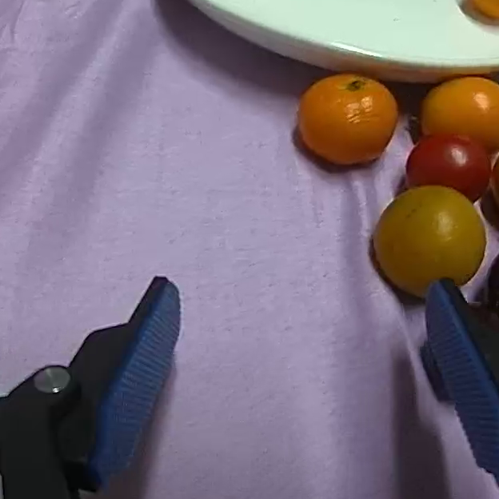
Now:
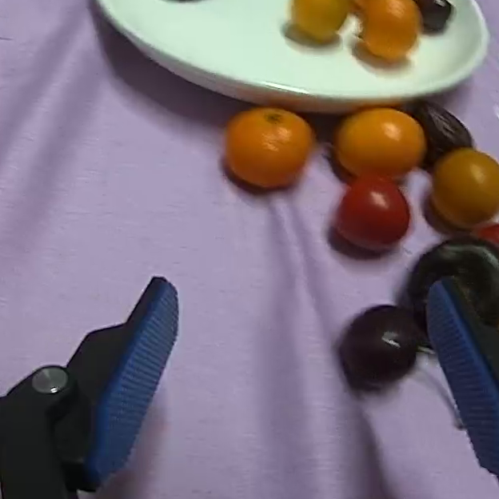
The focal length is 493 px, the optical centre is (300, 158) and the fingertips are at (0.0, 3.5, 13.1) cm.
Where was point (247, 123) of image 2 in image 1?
[325, 91]
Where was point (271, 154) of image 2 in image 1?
[352, 126]
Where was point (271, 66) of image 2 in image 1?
[351, 30]
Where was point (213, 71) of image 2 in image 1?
[288, 34]
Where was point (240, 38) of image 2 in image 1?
[315, 0]
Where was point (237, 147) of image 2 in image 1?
[313, 118]
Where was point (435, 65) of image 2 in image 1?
out of view
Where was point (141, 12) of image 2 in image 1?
out of view
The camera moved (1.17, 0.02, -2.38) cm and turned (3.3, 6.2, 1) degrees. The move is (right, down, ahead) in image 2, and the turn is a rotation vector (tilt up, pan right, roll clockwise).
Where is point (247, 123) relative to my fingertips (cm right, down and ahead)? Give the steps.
Match in image 1: (325, 91)
Lens distortion: small
Corrected for the turn = (325, 91) rotated by (-3.3, -6.2, -1) degrees = (271, 120)
Parallax in x = 271 - 247 = 24 px
Pixels from centre = 271 - 300 = -29 px
Depth = (focal length * move right - pixels from centre * move ahead) / parallax = (493 * 1.17 - (-29) * (-2.38)) / 24 = (576.81 - 69.02) / 24 = 507.79 / 24 = 21.2 cm
Right of the camera = (x - centre x) * depth / focal length = (247 - 300) * 21.2 / 493 = -2.3 cm
Down from the camera = (y - centre y) * depth / focal length = (123 - 158) * 21.2 / 493 = -1.5 cm
Offset = (right, down, depth) - fingertips = (-2.3, -1.5, 21.2) - (0.0, 3.5, 13.1) = (-2.3, -5.0, 8.1) cm
Between the fingers? no
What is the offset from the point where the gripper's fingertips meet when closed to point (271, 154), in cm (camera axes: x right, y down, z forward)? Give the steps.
Match in image 1: (352, 126)
Lens distortion: small
Corrected for the turn = (352, 126) rotated by (-3.3, -6.2, -1) degrees = (298, 154)
Parallax in x = 298 - 271 = 27 px
Pixels from centre = 298 - 300 = -2 px
Depth = (focal length * move right - pixels from centre * move ahead) / parallax = (493 * 1.17 - (-2) * (-2.38)) / 27 = (576.81 - 4.76) / 27 = 572.05 / 27 = 21.2 cm
Right of the camera = (x - centre x) * depth / focal length = (271 - 300) * 21.2 / 493 = -1.2 cm
Down from the camera = (y - centre y) * depth / focal length = (154 - 158) * 21.2 / 493 = -0.2 cm
Offset = (right, down, depth) - fingertips = (-1.2, -0.2, 21.2) - (0.0, 3.5, 13.1) = (-1.2, -3.7, 8.1) cm
Between the fingers? no
